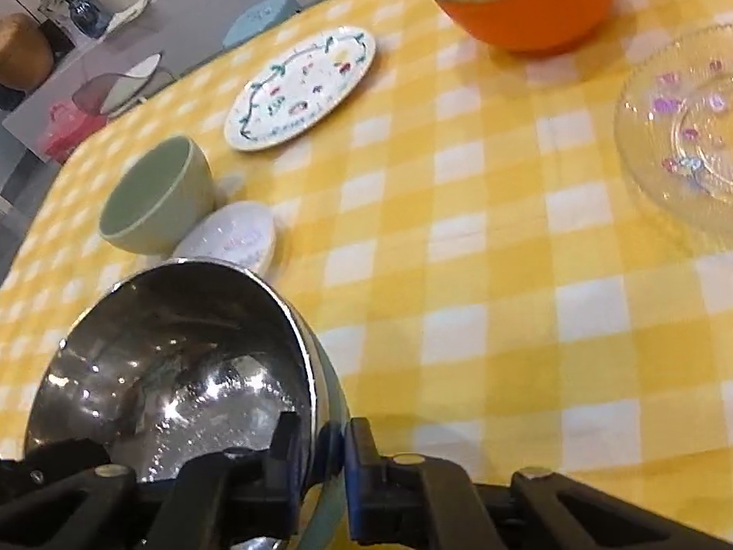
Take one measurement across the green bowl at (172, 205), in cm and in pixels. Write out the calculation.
Physical size ≈ 8.9 cm
Edges: (114, 246), (204, 156)
Size in the image = √((204 − 114)² + (246 − 156)²) = 127 px
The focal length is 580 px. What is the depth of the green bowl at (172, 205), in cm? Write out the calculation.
Depth = focal length × physical size / size in the image = 580 × 8.9 / 127 = 40.6 cm
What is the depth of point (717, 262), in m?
0.197
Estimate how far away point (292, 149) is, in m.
0.418
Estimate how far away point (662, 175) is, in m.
0.228
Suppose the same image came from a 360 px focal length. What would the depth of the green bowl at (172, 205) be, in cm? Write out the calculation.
Depth = focal length × physical size / size in the image = 360 × 8.9 / 127 = 25.2 cm
